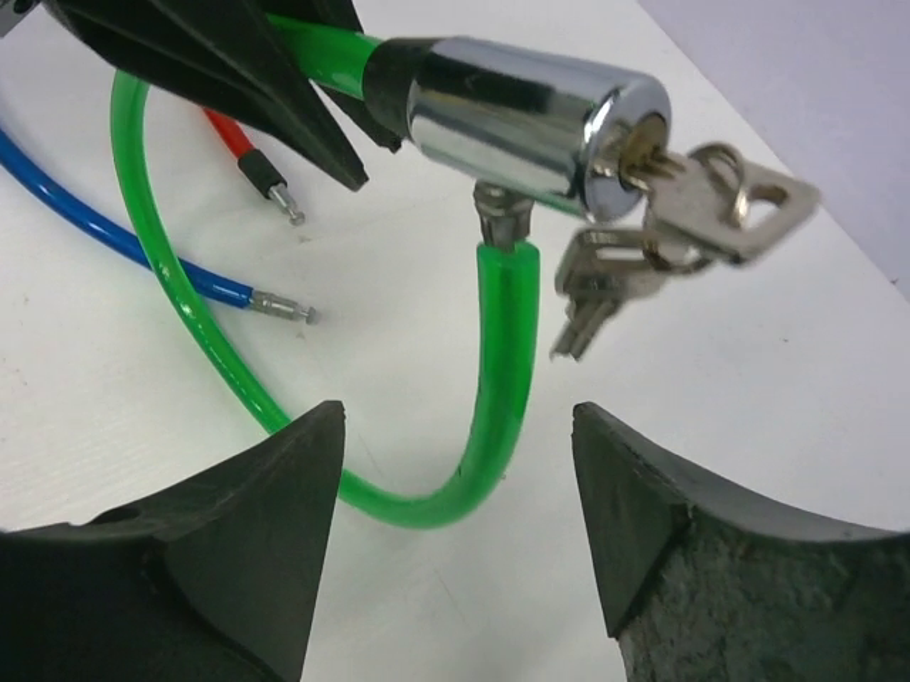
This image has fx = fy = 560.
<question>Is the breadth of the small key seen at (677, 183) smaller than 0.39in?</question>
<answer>no</answer>
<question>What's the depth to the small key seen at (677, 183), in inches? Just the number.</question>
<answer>3.0</answer>
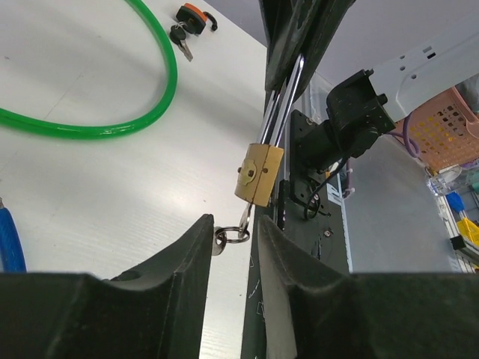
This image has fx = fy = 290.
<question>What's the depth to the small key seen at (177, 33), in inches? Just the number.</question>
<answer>16.8</answer>
